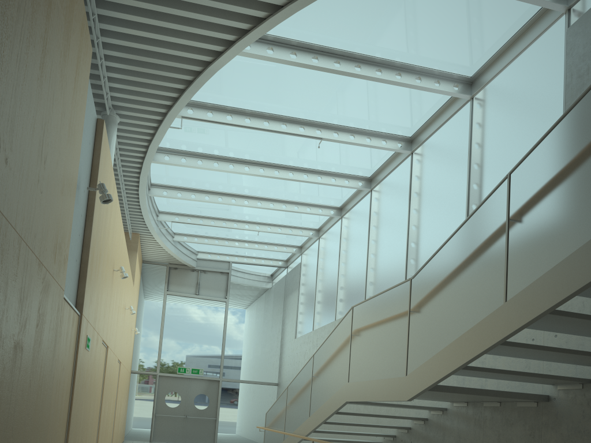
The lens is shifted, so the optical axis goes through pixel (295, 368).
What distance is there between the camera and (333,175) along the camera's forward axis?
10.1m

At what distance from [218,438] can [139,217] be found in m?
7.29

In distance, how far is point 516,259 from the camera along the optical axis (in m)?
3.50

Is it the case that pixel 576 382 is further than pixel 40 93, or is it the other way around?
pixel 576 382

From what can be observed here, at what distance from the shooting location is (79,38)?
3575 millimetres

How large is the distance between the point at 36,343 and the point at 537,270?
132 inches

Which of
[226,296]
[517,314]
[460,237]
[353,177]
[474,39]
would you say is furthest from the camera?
[226,296]

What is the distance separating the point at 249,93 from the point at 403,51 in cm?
231

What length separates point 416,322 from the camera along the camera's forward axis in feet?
15.7

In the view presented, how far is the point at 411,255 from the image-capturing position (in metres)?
8.33

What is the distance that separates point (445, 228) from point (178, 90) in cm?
422

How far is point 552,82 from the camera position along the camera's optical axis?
553cm

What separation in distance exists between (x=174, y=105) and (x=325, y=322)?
6.64 m

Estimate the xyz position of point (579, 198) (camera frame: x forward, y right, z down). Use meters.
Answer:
(3.01, 1.74, -1.04)

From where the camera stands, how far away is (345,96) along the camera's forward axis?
7385 millimetres

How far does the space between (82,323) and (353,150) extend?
634 centimetres

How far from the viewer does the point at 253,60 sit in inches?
259

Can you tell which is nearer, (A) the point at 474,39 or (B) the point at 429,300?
(B) the point at 429,300

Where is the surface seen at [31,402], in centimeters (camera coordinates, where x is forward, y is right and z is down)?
(321, -173, 22)

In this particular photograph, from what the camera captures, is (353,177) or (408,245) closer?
(408,245)

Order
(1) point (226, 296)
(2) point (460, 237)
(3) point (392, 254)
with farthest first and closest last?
(1) point (226, 296), (3) point (392, 254), (2) point (460, 237)

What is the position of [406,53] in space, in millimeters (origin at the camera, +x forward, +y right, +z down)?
(6421, 1455, -4126)

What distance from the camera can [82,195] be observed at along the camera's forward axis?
15.5 feet
